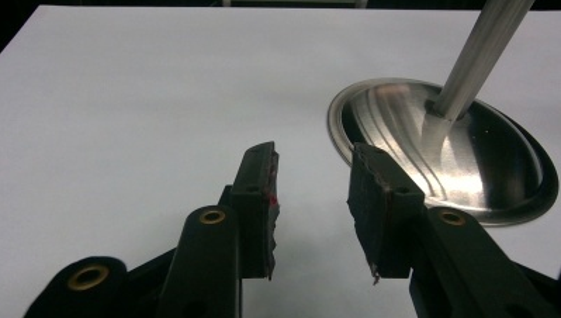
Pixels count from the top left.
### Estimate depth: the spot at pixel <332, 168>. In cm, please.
17.7 cm.

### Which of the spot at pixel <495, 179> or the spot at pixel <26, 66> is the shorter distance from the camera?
The spot at pixel <495, 179>.

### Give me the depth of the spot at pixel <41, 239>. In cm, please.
13.0 cm.

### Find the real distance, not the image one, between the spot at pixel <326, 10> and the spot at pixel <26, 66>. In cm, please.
31.0 cm.

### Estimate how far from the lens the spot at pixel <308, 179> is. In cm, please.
16.9 cm.

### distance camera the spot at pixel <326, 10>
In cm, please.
37.7 cm.

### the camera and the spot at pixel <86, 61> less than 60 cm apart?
Yes.

